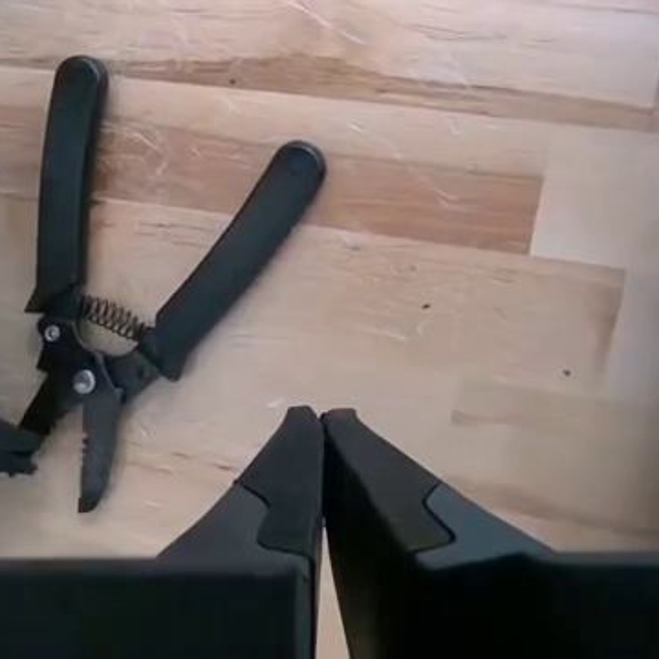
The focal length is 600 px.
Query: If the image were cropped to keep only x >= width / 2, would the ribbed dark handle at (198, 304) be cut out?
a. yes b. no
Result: a
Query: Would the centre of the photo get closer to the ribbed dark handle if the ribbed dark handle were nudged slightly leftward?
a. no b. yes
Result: a
